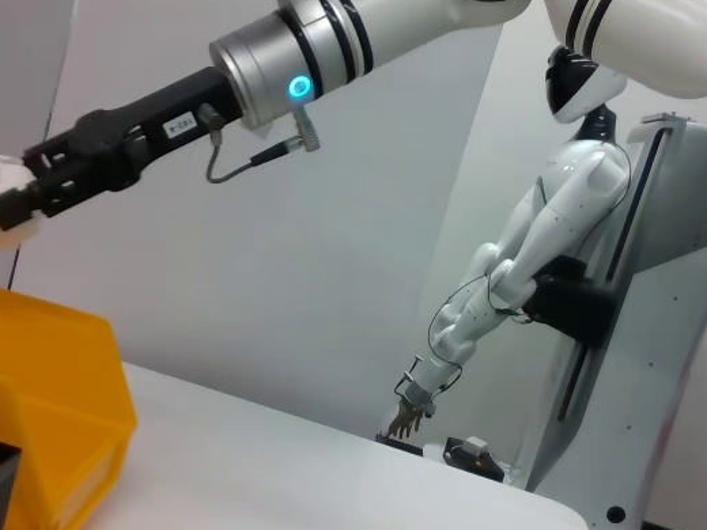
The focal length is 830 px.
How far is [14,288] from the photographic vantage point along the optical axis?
82.0 cm

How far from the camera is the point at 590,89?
76.53 inches

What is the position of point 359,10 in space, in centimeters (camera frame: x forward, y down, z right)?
(51.2, -15.7, 0.4)

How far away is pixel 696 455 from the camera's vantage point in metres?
2.621

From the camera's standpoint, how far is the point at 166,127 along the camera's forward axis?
50.1cm

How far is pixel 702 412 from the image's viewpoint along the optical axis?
259.3cm

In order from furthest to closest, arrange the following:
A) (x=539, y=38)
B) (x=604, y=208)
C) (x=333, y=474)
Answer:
1. (x=539, y=38)
2. (x=604, y=208)
3. (x=333, y=474)

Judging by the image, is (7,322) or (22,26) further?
(22,26)

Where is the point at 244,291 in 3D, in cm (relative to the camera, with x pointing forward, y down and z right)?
(82.3, 2.7, -10.9)

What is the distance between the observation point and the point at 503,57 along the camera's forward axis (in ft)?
7.735

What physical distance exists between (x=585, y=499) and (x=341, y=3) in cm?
178.0

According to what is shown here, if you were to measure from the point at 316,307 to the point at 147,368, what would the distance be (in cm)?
18.3

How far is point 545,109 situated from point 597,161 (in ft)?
1.957

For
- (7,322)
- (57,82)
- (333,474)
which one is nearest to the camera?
(7,322)

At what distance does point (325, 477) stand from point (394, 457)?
0.357 ft

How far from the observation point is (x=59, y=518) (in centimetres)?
40.3

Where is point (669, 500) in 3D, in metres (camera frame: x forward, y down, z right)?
(2.652, 0.741, 0.990)

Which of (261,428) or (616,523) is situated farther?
(616,523)

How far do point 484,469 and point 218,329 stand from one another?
54.88 inches

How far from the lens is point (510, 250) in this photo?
2.203 meters

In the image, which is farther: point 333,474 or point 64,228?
point 64,228

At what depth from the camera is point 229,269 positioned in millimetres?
819

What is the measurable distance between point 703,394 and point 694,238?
2.831 feet
